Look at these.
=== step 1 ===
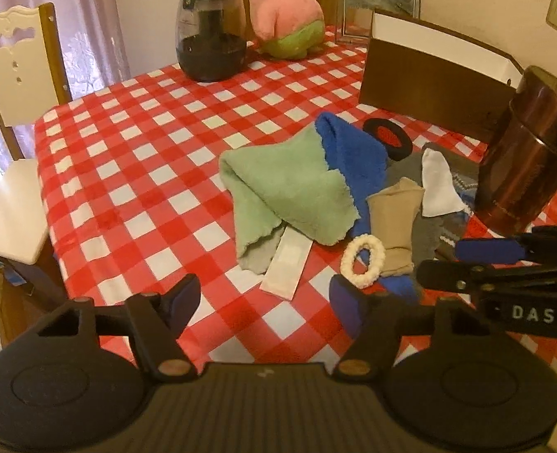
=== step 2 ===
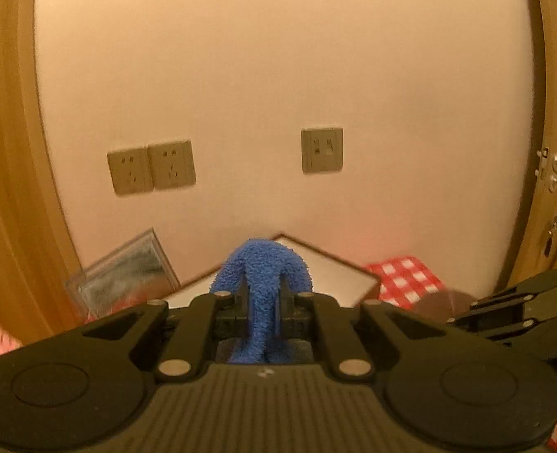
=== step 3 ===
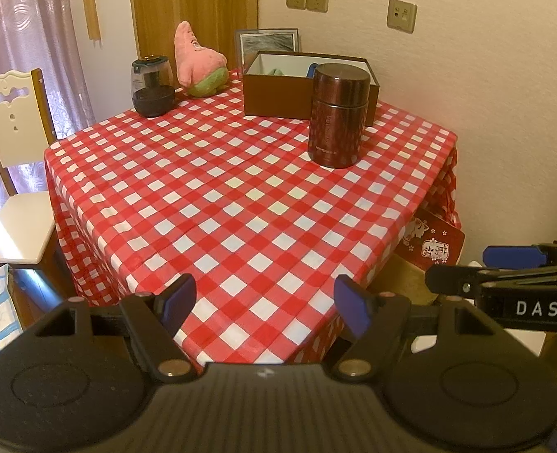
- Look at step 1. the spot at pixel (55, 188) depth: 312 mm
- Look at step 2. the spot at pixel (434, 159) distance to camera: 645 mm
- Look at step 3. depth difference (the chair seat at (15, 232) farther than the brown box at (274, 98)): 135 mm
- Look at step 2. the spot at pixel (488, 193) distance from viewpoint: 730 mm
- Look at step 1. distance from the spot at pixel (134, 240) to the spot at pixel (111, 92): 333 mm
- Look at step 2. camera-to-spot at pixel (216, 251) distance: 640 mm
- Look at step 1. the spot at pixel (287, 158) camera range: 302 mm
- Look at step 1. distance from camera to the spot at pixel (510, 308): 107 mm
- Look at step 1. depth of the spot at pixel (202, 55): 434 mm
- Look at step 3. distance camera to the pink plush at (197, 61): 758 mm
